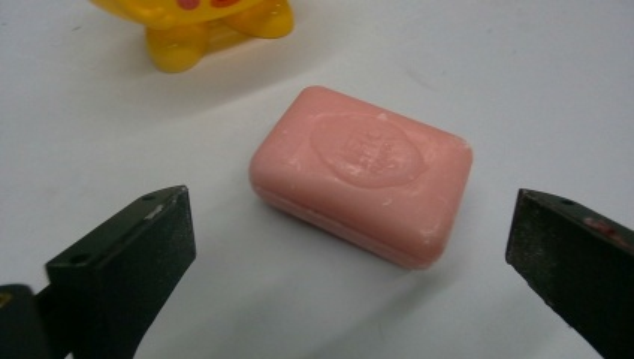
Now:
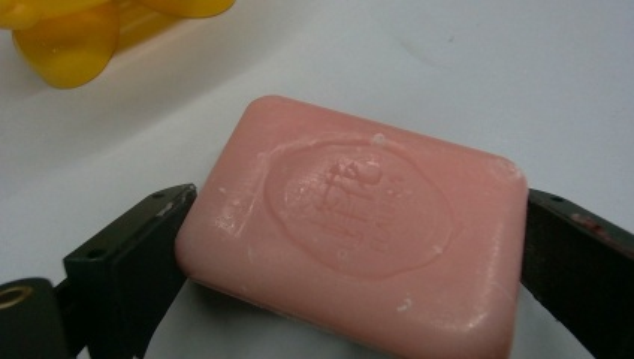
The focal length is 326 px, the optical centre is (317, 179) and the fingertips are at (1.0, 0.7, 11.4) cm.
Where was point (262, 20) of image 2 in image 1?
[309, 45]
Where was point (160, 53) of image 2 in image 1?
[236, 58]
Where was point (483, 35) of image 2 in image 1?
[467, 73]
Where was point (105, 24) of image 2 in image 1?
[202, 34]
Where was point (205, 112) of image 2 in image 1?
[265, 99]
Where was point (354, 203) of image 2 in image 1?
[364, 148]
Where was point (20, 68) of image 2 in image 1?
[141, 55]
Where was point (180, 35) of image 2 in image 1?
[250, 48]
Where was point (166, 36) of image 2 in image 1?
[241, 48]
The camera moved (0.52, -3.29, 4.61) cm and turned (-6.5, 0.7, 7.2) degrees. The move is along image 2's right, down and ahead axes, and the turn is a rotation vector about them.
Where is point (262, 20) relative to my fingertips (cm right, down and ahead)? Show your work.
Same point in image 1: (309, 45)
Lens distortion: small
Corrected for the turn = (309, 45) rotated by (6.5, -0.7, -7.2) degrees = (284, 2)
Disparity in x = 284 - 262 = 22 px
Pixels from centre = 284 - 317 = -33 px
Depth = (focal length * move right - pixels from centre * move ahead) / disparity = (326 * 0.52 - (-33) * 4.61) / 22 = (169.52 - (-152.13)) / 22 = 321.65 / 22 = 14.6 cm
Right of the camera = (x - centre x) * depth / focal length = (262 - 317) * 14.6 / 326 = -2.5 cm
Down from the camera = (y - centre y) * depth / focal length = (20 - 179) * 14.6 / 326 = -7.1 cm
Offset = (right, down, depth) - fingertips = (-2.5, -7.1, 14.6) - (1.0, 0.7, 11.4) = (-3.5, -7.8, 3.2) cm
Would closing now pinch that exact spot? no
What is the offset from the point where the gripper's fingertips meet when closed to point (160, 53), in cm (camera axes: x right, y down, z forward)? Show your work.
Same point in image 1: (236, 58)
Lens distortion: small
Corrected for the turn = (236, 58) rotated by (6.5, -0.7, -7.2) degrees = (210, 26)
Disparity in x = 210 - 160 = 50 px
Pixels from centre = 210 - 317 = -107 px
Depth = (focal length * move right - pixels from centre * move ahead) / disparity = (326 * 0.52 - (-107) * 4.61) / 50 = (169.52 - (-493.27)) / 50 = 662.79 / 50 = 13.3 cm
Right of the camera = (x - centre x) * depth / focal length = (160 - 317) * 13.3 / 326 = -6.4 cm
Down from the camera = (y - centre y) * depth / focal length = (53 - 179) * 13.3 / 326 = -5.1 cm
Offset = (right, down, depth) - fingertips = (-6.4, -5.1, 13.3) - (1.0, 0.7, 11.4) = (-7.4, -5.8, 1.9) cm
Would closing now pinch that exact spot? no
